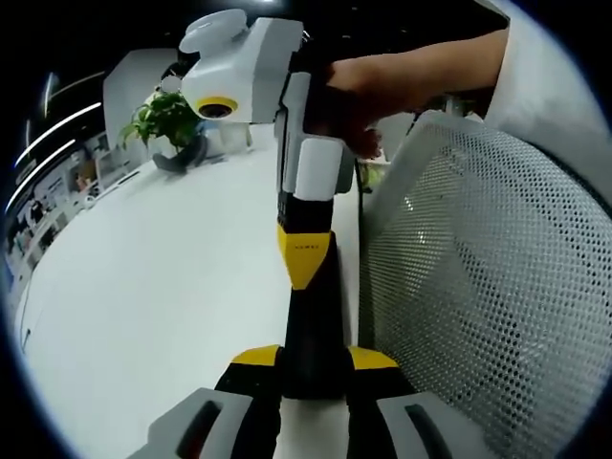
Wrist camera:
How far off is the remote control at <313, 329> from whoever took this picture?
117 mm.
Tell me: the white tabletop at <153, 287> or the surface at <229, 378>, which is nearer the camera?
The surface at <229, 378>.
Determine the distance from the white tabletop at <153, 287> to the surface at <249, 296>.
115 mm.
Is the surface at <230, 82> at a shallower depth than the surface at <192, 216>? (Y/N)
Y.
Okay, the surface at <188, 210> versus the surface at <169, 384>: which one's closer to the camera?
The surface at <169, 384>.
